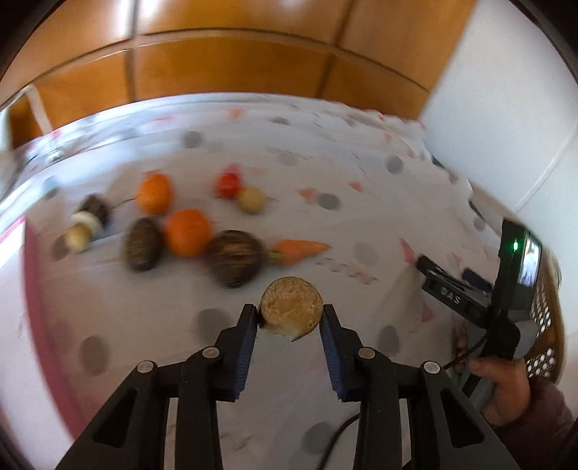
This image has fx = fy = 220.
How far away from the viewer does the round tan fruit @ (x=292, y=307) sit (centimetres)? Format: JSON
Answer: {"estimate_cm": 10.5}
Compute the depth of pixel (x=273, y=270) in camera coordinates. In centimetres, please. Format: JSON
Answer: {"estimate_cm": 18.6}
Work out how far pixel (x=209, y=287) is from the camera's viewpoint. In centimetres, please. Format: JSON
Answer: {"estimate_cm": 16.4}
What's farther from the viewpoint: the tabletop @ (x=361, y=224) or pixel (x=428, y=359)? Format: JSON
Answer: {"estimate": "tabletop @ (x=361, y=224)"}
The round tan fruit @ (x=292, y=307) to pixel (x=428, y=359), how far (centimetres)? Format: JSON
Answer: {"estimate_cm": 17.0}
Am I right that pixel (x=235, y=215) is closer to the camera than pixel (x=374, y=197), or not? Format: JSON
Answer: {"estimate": true}
